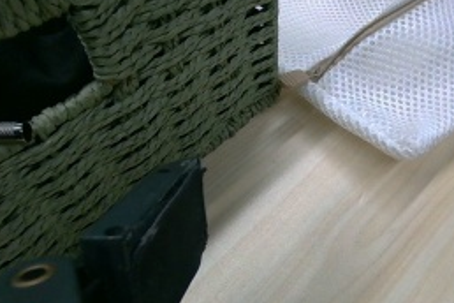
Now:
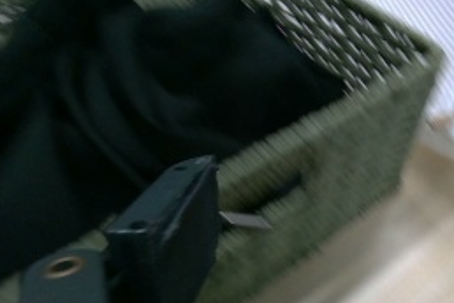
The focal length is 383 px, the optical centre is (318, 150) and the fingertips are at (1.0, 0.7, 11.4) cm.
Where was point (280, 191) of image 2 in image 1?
[61, 87]
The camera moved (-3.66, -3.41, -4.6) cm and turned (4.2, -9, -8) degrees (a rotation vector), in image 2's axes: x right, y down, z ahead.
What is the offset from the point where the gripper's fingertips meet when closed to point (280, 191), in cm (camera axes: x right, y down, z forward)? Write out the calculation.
Match in image 1: (61, 87)
Lens distortion: small
With the camera's turn undone = (61, 87) rotated by (-4.2, 9, 8) degrees = (151, 92)
Disparity in x = 151 - 280 = -129 px
Pixels from centre = 151 - 318 = -167 px
Depth = (focal length * move right - pixels from centre * move ahead) / disparity = (383 * (-3.66) - (-167) * (-4.6)) / (-129) = (-1401.78 - 768.2) / (-129) = -2169.98 / (-129) = 16.8 cm
Right of the camera = (x - centre x) * depth / focal length = (280 - 318) * 16.8 / 383 = -1.7 cm
Down from the camera = (y - centre y) * depth / focal length = (191 - 150) * 16.8 / 383 = 1.8 cm
Offset = (right, down, depth) - fingertips = (-1.7, 1.8, 16.8) - (1.0, 0.7, 11.4) = (-2.7, 1.1, 5.4) cm
Would the fingertips close on that exact spot? no
